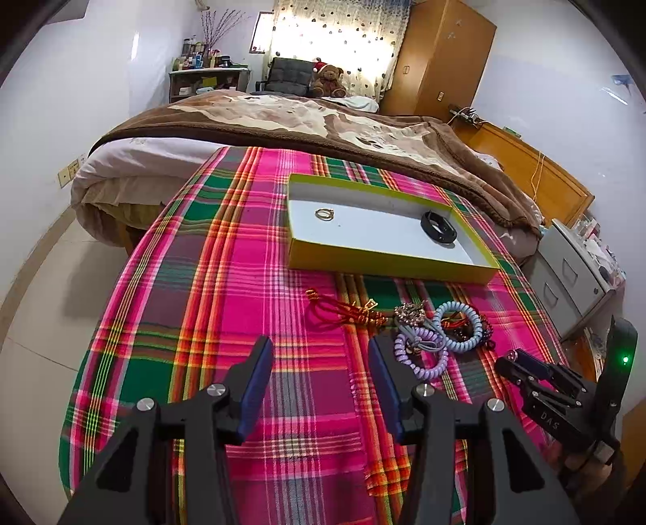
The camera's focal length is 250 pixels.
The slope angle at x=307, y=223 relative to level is 1 degree.
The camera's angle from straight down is 49 degrees.
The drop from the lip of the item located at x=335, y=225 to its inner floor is 31 mm.
